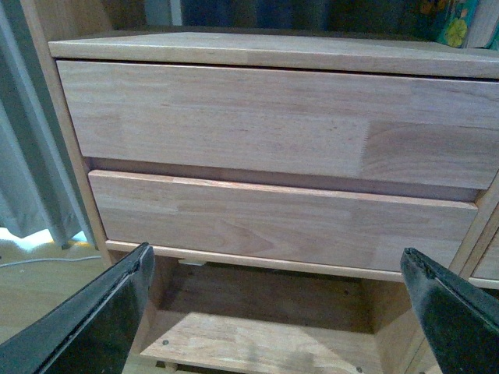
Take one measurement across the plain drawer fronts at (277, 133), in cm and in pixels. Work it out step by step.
Real span ≈ 12.5 cm
Edge pixels: (275, 172), (281, 71)
Span in the image = √((281 − 275)² + (172 − 71)²) = 101 px
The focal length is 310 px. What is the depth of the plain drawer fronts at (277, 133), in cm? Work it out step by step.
Distance = focal length × real span ÷ span in the image = 310 × 12.5 ÷ 101 = 38.4 cm
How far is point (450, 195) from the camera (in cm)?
40.4
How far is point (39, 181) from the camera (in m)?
1.058
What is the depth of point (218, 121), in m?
0.377
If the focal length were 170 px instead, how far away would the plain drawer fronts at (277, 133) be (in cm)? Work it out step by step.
Distance = focal length × real span ÷ span in the image = 170 × 12.5 ÷ 101 = 21.0 cm
